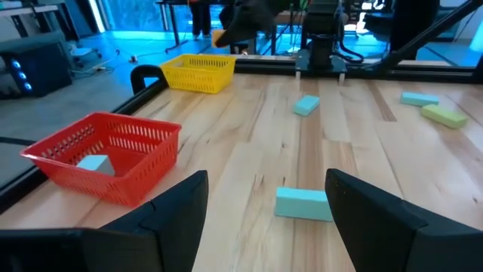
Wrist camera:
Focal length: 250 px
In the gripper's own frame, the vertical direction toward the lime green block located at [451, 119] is down.
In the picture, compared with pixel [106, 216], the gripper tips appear higher.
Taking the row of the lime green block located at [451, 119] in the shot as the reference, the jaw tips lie below it.
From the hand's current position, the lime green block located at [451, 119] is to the right.
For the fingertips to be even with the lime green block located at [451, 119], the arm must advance 29.2 centimetres.
